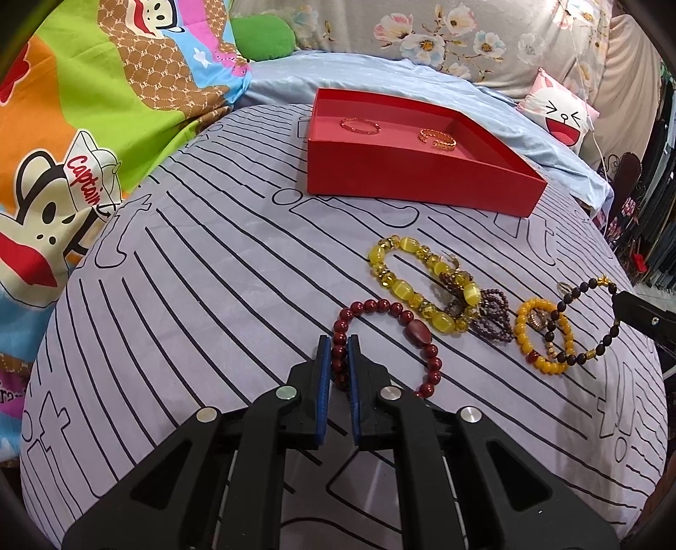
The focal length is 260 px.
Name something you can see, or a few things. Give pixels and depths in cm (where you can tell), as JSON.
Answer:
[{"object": "purple bead bracelet", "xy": [492, 315]}, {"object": "red tray", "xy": [422, 181], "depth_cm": 19.8}, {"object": "yellow bead bracelet", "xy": [405, 288]}, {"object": "cartoon blanket", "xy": [63, 126]}, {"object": "dark red bead bracelet", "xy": [416, 332]}]

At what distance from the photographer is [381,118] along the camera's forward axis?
358 millimetres

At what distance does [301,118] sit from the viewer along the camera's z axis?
347 millimetres

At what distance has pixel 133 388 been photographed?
97 mm

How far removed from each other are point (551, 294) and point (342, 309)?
0.598 feet

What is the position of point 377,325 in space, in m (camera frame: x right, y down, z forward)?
(0.021, 0.028, 0.142)

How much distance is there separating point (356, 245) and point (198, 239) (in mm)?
115

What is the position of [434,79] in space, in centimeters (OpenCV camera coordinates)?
(40.1, -81.0, 80.1)

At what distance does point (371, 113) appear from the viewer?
351mm

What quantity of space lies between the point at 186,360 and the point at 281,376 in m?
0.053

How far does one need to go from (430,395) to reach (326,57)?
1.226m

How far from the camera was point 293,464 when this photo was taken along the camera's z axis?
0.091 m

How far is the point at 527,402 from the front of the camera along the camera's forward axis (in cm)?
11.2

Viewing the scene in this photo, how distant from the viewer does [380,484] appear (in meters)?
0.087

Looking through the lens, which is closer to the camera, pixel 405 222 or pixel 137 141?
pixel 405 222

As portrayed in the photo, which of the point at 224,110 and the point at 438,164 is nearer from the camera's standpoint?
the point at 438,164

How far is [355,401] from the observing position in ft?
0.248
